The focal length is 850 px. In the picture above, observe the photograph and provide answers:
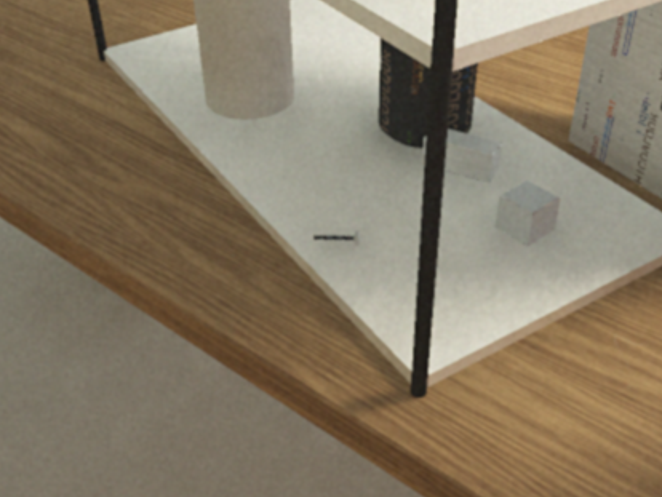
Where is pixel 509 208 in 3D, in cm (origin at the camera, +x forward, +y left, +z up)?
(56.3, -11.8, 2.7)

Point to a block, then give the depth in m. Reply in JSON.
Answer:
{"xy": [470, 155], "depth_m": 0.618}

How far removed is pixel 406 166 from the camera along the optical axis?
2.110 ft

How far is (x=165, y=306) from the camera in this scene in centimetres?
55.2

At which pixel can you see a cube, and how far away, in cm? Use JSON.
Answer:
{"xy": [526, 213], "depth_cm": 55.2}

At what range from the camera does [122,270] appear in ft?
1.87

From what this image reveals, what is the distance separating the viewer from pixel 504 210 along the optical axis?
1.862 ft

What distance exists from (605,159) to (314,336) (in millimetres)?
289

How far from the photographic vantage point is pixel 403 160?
65.0cm

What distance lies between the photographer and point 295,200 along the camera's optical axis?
0.61 meters

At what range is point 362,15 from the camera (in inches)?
15.51

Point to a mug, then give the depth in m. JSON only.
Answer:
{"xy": [243, 37], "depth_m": 0.656}

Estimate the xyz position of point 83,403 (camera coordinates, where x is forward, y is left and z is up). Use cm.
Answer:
(151.3, 44.1, -27.7)

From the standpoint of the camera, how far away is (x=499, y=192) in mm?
616
